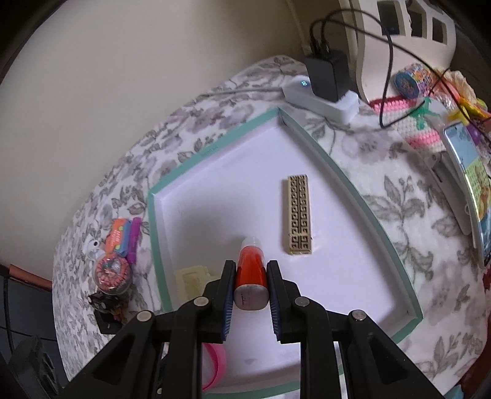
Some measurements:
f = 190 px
Pulling a blind down over this picture from the top, which disappears first: the power strip or the gold patterned bar clip?

the power strip

A list sorted from nearest to farthest from the camera puts the power strip before the orange glue bottle at x=251, y=295. Is that order correct or wrong?

wrong

If a scanner read this picture from top to bottom, which of the gold patterned bar clip or the orange glue bottle at x=251, y=295 would get scanned first?

the gold patterned bar clip

